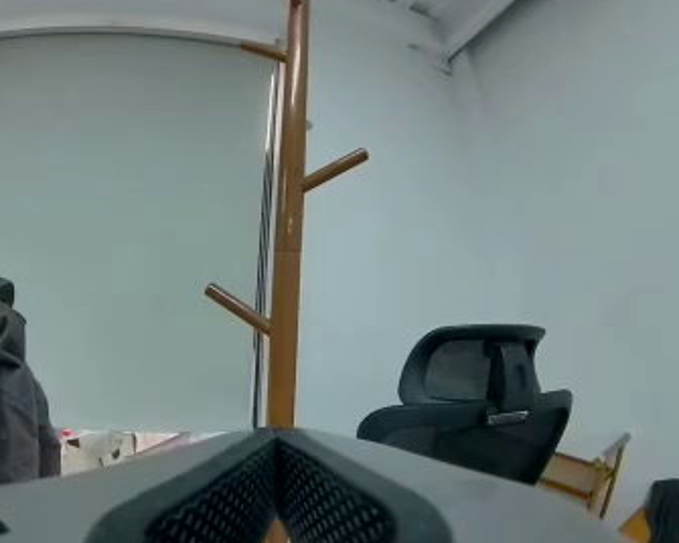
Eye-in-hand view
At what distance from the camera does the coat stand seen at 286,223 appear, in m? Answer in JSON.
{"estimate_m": 0.35}
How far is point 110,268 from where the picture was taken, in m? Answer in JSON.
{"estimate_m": 1.09}
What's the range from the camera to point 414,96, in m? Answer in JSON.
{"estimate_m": 1.59}
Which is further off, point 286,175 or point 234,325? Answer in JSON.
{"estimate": "point 234,325"}
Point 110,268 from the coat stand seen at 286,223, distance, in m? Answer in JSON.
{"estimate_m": 1.18}
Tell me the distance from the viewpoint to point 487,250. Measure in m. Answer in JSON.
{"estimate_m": 1.59}
